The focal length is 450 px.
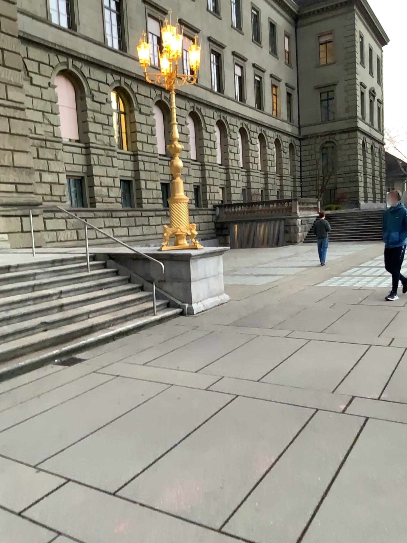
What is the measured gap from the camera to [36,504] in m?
2.66

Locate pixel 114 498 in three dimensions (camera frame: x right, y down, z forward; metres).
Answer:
(-0.52, 1.38, 2.66)

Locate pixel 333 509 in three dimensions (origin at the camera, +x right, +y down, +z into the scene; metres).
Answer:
(0.71, 1.33, 2.45)

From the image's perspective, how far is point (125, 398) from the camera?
13.8 feet

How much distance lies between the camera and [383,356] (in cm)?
490

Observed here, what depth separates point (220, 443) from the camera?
128 inches

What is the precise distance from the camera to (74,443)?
3383 millimetres

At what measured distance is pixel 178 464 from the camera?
3000 mm

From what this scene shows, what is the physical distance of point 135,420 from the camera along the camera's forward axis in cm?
374

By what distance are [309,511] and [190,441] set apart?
1.09 m

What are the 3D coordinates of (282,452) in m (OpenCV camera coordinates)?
(0.54, 1.27, 3.08)

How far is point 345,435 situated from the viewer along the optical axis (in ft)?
10.7

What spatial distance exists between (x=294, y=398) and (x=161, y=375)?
150 centimetres

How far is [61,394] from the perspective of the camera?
14.4 ft
